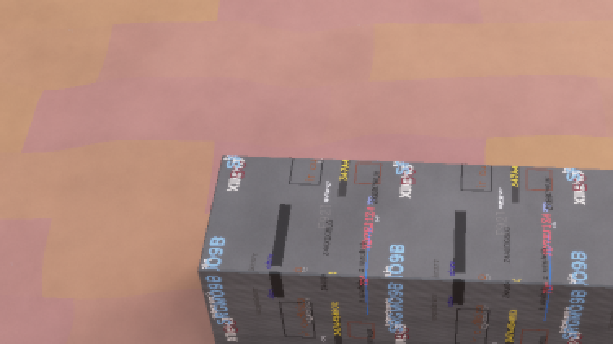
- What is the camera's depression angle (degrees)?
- 49°.
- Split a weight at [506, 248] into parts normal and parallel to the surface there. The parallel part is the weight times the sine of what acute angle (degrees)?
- 0°.
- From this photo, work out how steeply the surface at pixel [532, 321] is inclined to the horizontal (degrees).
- 90°.
